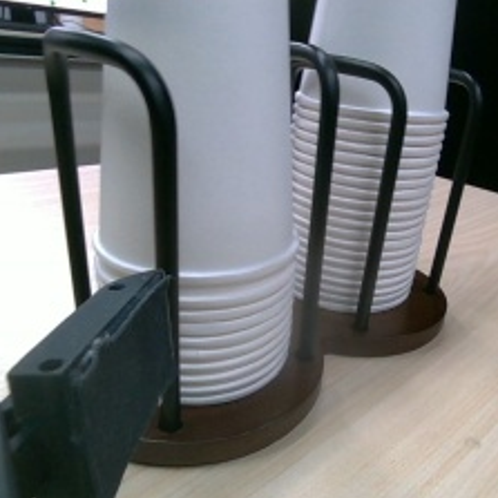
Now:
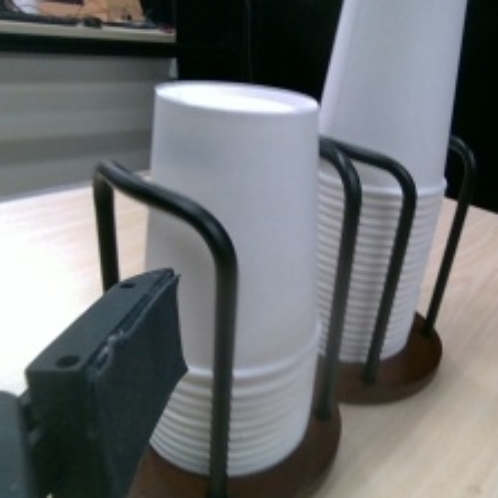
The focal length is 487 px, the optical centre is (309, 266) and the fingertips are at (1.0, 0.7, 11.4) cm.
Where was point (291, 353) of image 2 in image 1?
[258, 261]
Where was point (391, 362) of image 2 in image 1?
[387, 315]
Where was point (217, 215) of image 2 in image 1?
[161, 73]
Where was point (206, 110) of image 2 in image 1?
out of view
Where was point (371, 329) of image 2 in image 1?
[361, 273]
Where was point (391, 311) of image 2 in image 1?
[383, 253]
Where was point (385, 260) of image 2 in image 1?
[377, 192]
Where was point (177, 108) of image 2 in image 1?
out of view
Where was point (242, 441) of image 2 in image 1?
[197, 361]
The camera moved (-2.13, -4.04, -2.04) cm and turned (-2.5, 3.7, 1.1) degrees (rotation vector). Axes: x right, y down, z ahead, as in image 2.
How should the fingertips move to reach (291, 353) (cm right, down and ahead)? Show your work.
In image 1: (258, 261)
Lens distortion: small
Without the rotation = (258, 261) rotated by (2.5, -3.7, -1.1) degrees = (226, 241)
Parallax in y = 241 - 353 = -112 px
Pixels from centre = 241 - 266 = -25 px
Depth = (focal length · move down - pixels from centre · move ahead) / parallax = (487 · (-4.04) - (-25) · (-2.04)) / (-112) = (-1967.48 - 51) / (-112) = -2018.48 / (-112) = 18.0 cm
Right of the camera = (x - centre x) · depth / focal length = (291 - 309) · 18.0 / 487 = -0.7 cm
Down from the camera = (y - centre y) · depth / focal length = (353 - 266) · 18.0 / 487 = 3.2 cm
Offset = (right, down, depth) - fingertips = (-0.7, 3.2, 18.0) - (1.0, 0.7, 11.4) = (-1.7, 2.5, 6.6) cm
Would closing now pinch that exact spot? no
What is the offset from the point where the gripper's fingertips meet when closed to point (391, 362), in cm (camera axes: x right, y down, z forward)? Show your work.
In image 1: (387, 315)
Lens distortion: small
Without the rotation = (387, 315) rotated by (2.5, -3.7, -1.1) degrees = (356, 292)
Parallax in y = 292 - 362 = -70 px
Pixels from centre = 292 - 266 = 26 px
Depth = (focal length · move down - pixels from centre · move ahead) / parallax = (487 · (-4.04) - 26 · (-2.04)) / (-70) = (-1967.48 - (-53.04)) / (-70) = -1914.44 / (-70) = 27.3 cm
Right of the camera = (x - centre x) · depth / focal length = (391 - 309) · 27.3 / 487 = 4.6 cm
Down from the camera = (y - centre y) · depth / focal length = (362 - 266) · 27.3 / 487 = 5.4 cm
Offset = (right, down, depth) - fingertips = (4.6, 5.4, 27.3) - (1.0, 0.7, 11.4) = (3.6, 4.7, 15.9) cm
Would closing now pinch that exact spot? no
